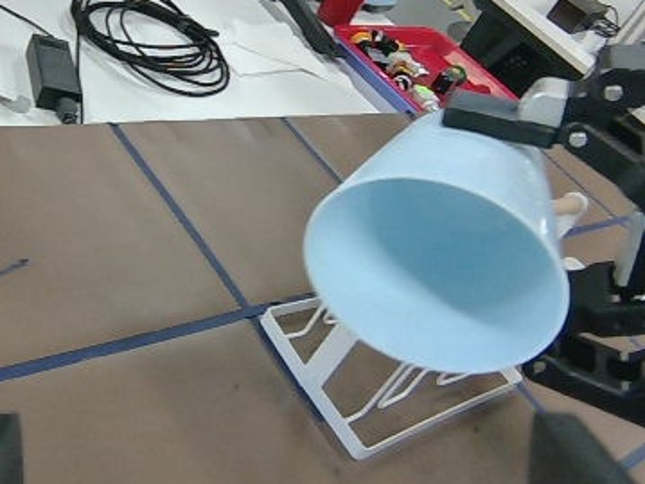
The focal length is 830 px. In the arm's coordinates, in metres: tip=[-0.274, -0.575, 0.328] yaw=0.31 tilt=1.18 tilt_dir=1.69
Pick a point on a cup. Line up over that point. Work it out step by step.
Cup: pixel (442, 259)
Going straight down, the gripper lands: below the image
Error right in the image ~ 0.122 m
Error up in the image ~ 0.178 m
Image right, in the arm's axes = (cos(yaw), sin(yaw)) = (cos(0.31), sin(0.31)) = (0.952, 0.305)
Image up, in the arm's axes = (-sin(yaw), cos(yaw)) = (-0.305, 0.952)
Move = error right * image right + error up * image up = 0.122 * (0.952, 0.305) + 0.178 * (-0.305, 0.952) = (0.062, 0.207) m
Goal = tip + move = (-0.274, -0.575) + (0.062, 0.207) = (-0.212, -0.368) m
Length of the move = sqrt(0.062**2 + 0.207**2) = 0.216 m
Lined up to begin with (within 0.02 m)? 0.216 >= 0.02, so no
